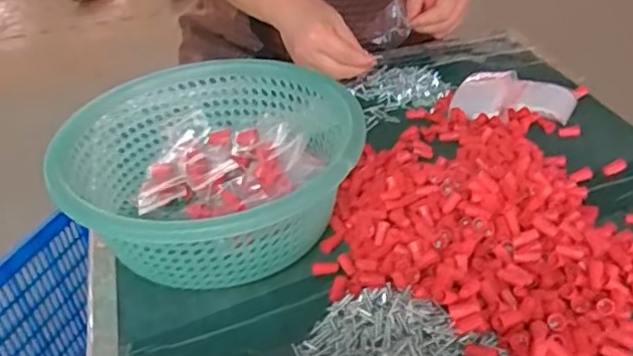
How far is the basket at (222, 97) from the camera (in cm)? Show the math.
Endpoints: (44, 158), (359, 158)
Actual span ≈ 29.3 cm
Apparent span = 359 - 44 = 315 px
Focal length ≈ 640 px
Depth = focal length * actual span / apparent span = 640 * 29.3 / 315 = 59.5 cm
